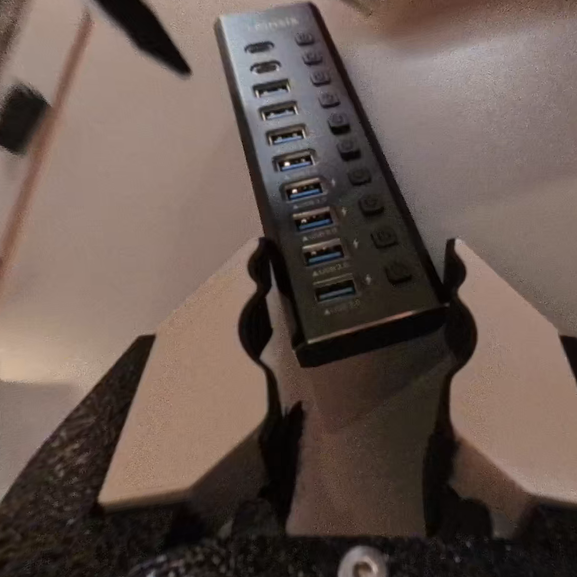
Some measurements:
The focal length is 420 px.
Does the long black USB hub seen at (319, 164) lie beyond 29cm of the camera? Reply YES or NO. NO
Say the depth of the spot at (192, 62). 28.7cm
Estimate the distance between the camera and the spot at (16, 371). 33.6cm
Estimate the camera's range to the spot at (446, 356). 13.8cm
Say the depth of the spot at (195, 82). 27.9cm
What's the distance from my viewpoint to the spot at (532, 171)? 13.2cm
